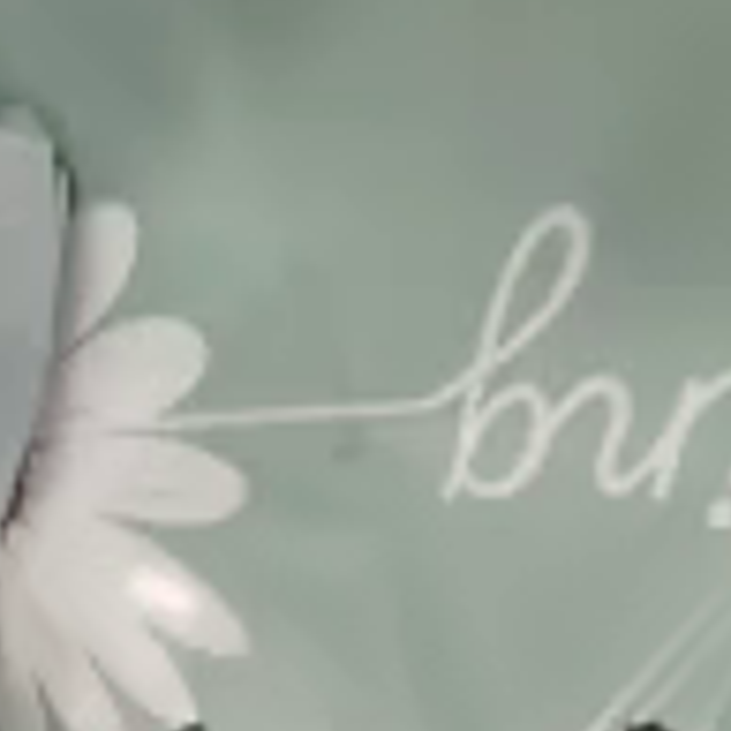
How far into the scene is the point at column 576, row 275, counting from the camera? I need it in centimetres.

22.6 centimetres

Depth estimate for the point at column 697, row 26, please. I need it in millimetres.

205 millimetres

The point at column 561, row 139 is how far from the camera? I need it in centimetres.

22.0 centimetres

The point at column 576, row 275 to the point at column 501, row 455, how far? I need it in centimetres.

3.1 centimetres

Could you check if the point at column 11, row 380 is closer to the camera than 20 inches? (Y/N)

Y

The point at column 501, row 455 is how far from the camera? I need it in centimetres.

24.2 centimetres

